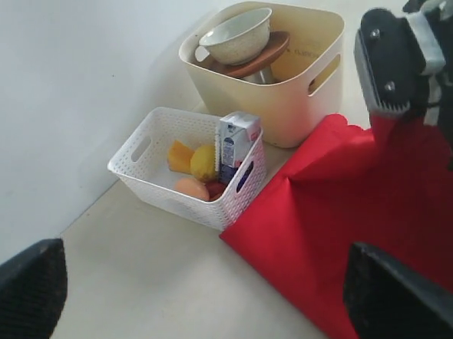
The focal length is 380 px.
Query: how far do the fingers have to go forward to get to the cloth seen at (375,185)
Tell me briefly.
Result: Approximately 0.356 meters.
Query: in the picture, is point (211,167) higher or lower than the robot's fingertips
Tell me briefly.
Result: In the picture, point (211,167) appears higher than the robot's fingertips.
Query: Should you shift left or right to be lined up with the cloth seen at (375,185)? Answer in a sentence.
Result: I'm going with right.
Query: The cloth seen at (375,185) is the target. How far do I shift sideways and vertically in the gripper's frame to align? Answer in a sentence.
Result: Move the gripper 0.219 meters right and 0.125 meters down.
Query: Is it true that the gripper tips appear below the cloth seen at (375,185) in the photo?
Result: Yes.
